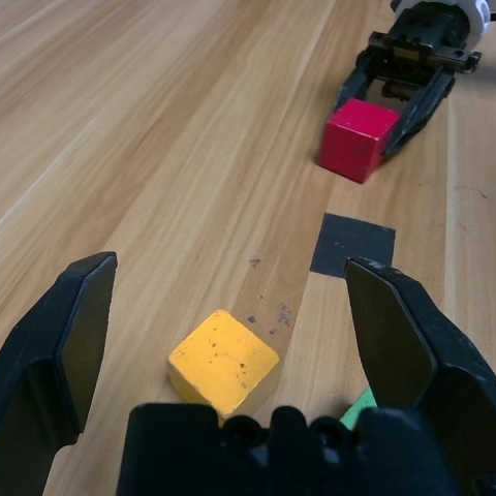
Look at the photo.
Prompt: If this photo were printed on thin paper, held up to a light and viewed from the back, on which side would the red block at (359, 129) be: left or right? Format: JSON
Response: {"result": "left"}

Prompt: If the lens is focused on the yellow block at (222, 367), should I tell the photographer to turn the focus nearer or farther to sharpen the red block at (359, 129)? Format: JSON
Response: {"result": "farther"}

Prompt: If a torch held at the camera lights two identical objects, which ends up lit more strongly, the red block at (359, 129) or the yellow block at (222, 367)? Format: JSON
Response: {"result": "the yellow block"}

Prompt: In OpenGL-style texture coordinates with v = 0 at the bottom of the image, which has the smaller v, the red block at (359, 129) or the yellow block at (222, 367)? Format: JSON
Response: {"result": "the yellow block"}

